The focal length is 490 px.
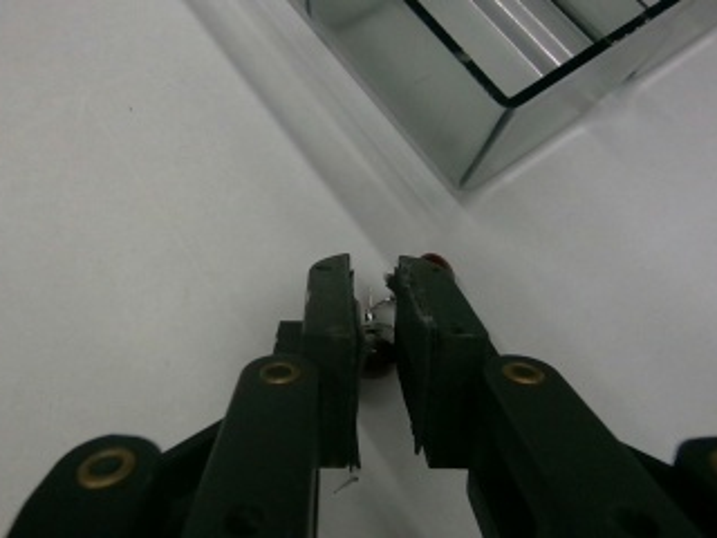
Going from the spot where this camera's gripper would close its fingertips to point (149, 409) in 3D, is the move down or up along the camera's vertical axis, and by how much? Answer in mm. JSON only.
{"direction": "down", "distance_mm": 23}

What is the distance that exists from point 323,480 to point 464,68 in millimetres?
88

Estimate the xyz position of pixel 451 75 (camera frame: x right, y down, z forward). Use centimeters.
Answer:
(1.7, -3.5, 9.0)

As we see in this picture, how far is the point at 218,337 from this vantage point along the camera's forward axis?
0.113m

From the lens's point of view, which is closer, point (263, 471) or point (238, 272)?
point (263, 471)

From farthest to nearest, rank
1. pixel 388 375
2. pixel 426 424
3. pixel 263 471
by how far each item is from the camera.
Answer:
pixel 388 375 → pixel 426 424 → pixel 263 471

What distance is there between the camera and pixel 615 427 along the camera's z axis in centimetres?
11.6

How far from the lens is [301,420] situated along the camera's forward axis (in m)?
0.061

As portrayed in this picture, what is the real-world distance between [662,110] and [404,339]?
4.35 inches

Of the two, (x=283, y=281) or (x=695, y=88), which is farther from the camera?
(x=695, y=88)

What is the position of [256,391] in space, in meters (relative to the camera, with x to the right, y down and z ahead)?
(-0.014, 0.017, 0.066)

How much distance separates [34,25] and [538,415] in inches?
6.41

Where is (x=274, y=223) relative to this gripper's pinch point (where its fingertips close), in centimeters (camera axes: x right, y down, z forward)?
(-2.4, -2.0, 1.0)

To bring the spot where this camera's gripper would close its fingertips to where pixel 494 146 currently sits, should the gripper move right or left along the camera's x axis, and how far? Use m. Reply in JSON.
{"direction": "right", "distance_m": 0.024}

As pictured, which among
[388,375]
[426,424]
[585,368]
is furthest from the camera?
[585,368]

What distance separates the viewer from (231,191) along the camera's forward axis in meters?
0.124

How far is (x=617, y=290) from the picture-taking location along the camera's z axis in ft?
0.411

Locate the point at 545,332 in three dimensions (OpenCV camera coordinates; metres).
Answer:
(0.045, 0.016, 0.120)

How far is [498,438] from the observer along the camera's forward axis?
66 millimetres

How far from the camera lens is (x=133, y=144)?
0.126 meters

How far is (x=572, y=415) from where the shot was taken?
63mm

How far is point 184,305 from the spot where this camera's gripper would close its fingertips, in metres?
0.044

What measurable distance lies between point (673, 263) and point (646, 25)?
63mm

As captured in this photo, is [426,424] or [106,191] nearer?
[426,424]

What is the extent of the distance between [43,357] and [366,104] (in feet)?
0.339

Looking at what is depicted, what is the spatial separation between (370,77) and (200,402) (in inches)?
3.53

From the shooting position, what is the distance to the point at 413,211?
0.415ft
